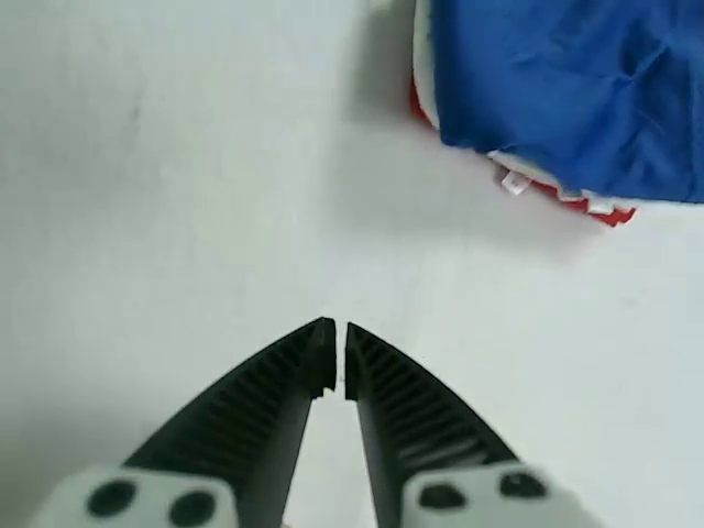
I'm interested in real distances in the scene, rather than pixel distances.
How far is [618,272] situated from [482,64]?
0.559ft

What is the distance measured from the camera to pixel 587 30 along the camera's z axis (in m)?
0.266

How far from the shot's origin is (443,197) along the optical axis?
0.999 feet

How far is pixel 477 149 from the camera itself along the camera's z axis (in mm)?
228

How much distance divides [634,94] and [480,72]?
96 millimetres

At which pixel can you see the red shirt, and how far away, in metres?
(609, 219), 0.293 metres

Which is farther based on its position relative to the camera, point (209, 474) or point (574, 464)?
point (574, 464)

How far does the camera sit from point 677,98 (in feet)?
0.848

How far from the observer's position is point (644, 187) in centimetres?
25.4

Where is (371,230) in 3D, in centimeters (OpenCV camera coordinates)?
(0.4, -2.0, 29.6)

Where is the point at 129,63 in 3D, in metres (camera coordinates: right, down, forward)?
(-0.131, -0.113, 0.278)

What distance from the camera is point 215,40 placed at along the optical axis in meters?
0.288

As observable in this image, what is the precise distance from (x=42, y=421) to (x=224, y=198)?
15.1 cm

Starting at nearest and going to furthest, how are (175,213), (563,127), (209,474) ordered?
1. (209,474)
2. (563,127)
3. (175,213)

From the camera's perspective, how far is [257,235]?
284 mm

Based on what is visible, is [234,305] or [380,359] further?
[234,305]

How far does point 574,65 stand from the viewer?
0.258m

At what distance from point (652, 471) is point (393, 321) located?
0.195m
